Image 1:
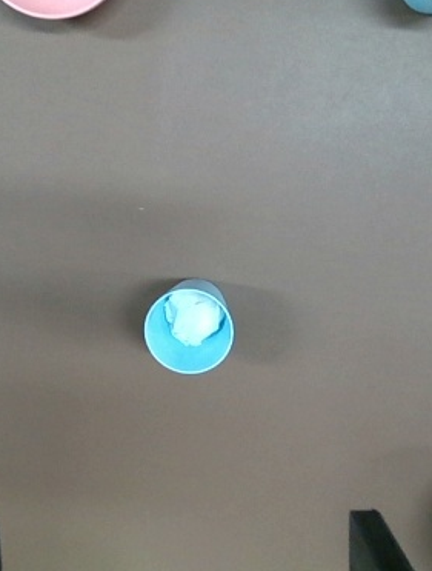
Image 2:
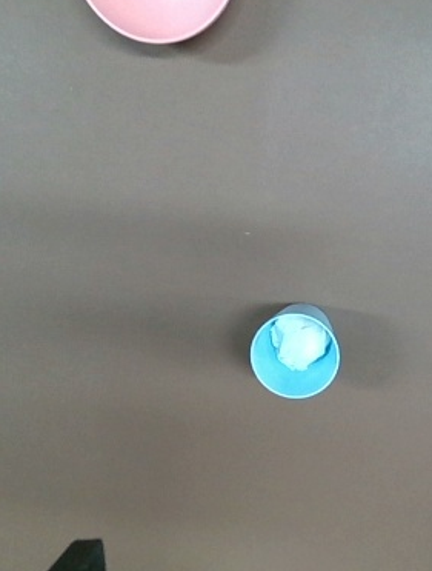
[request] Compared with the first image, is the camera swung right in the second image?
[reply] No
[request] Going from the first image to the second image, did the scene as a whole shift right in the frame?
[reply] Yes
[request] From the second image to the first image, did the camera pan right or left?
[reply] Right
